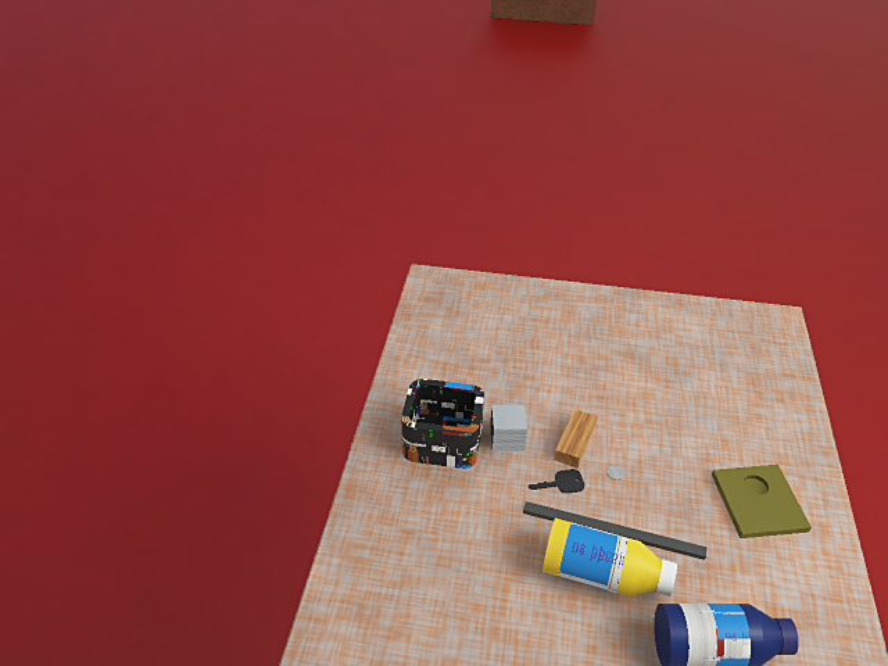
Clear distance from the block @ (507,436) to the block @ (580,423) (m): 0.033
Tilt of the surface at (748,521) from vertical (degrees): 90
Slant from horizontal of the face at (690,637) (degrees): 31
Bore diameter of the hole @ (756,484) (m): 0.026
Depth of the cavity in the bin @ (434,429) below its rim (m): 0.047
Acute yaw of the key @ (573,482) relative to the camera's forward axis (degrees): 79
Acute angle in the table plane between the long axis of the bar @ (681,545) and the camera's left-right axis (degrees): 17
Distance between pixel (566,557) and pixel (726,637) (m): 0.146
